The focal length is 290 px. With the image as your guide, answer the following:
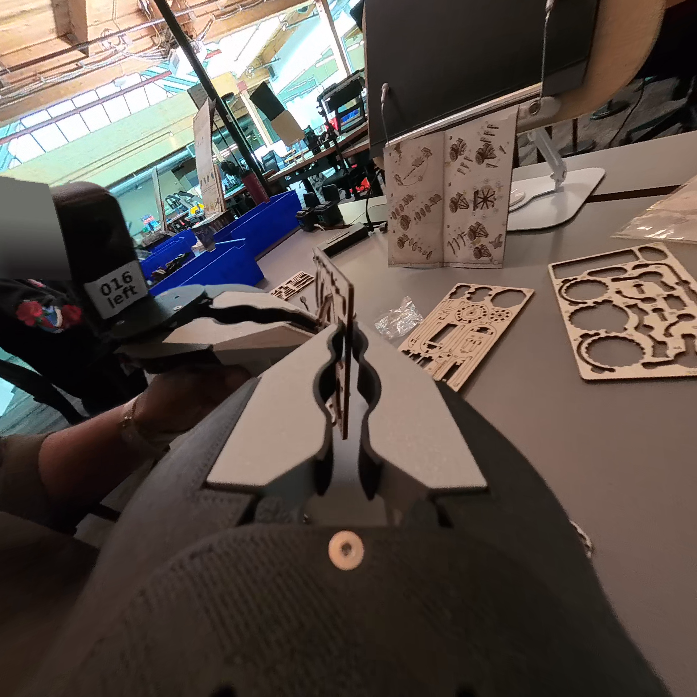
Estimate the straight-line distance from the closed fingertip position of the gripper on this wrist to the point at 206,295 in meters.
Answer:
0.133

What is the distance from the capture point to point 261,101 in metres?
2.417

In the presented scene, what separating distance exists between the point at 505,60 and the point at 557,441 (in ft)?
1.243

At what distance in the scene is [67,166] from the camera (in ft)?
15.790

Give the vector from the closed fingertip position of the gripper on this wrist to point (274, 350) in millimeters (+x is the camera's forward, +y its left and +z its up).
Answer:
(18, 43, -15)

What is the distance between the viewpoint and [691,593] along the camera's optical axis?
132mm

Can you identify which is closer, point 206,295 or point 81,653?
point 81,653

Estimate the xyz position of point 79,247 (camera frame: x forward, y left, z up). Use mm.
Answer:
(176, 162, 60)

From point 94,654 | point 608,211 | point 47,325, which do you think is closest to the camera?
point 94,654

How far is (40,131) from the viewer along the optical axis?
180.16 inches

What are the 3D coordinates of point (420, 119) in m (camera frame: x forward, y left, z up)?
(0.395, -0.097, 0.310)

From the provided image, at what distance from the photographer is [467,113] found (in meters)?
0.347

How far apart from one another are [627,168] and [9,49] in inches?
276.02

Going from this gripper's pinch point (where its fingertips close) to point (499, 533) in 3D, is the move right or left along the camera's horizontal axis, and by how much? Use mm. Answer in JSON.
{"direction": "right", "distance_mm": 29}

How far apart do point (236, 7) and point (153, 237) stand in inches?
210.04

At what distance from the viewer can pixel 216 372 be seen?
21.3 cm

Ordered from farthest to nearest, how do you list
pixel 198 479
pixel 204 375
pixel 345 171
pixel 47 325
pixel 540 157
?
pixel 345 171, pixel 540 157, pixel 47 325, pixel 204 375, pixel 198 479

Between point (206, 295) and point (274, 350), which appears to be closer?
point (274, 350)

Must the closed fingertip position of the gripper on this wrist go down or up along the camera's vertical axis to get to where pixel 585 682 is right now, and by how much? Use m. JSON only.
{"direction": "down", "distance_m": 0.057}

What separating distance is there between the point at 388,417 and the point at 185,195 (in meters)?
6.240

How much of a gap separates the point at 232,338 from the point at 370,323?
25.0 cm

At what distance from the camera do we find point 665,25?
113.1 centimetres

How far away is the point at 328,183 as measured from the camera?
116.95 inches

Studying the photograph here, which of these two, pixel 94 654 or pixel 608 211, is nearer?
pixel 94 654

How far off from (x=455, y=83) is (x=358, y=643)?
1.603 feet

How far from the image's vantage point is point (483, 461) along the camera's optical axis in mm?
69

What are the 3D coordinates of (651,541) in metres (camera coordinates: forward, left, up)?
(0.148, -0.154, -0.098)
